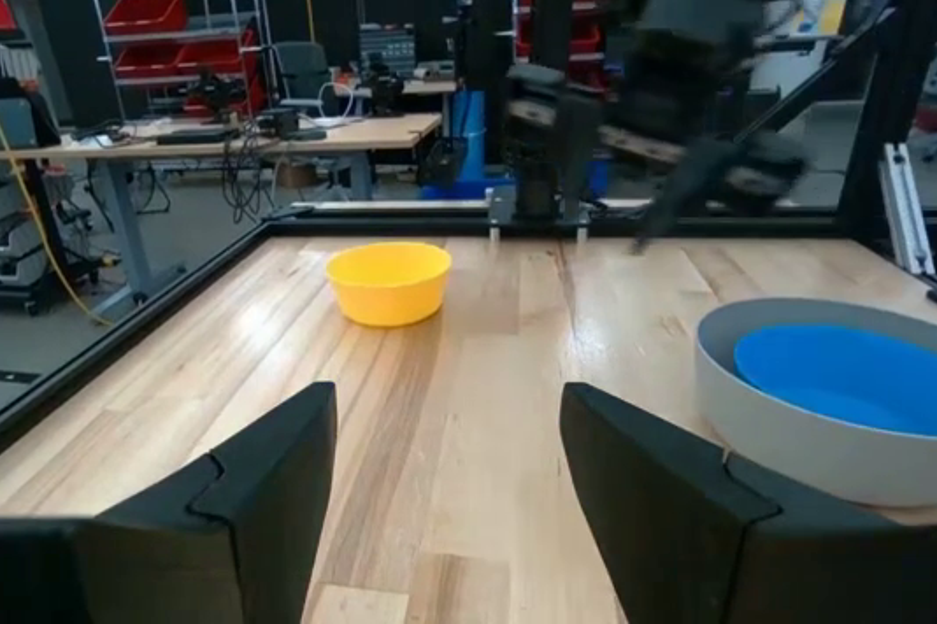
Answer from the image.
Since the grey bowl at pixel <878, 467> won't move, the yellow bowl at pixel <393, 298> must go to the right in the image to meet it.
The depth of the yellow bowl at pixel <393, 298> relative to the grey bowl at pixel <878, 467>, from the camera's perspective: farther.
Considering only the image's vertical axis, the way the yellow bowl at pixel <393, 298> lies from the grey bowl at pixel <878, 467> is up.
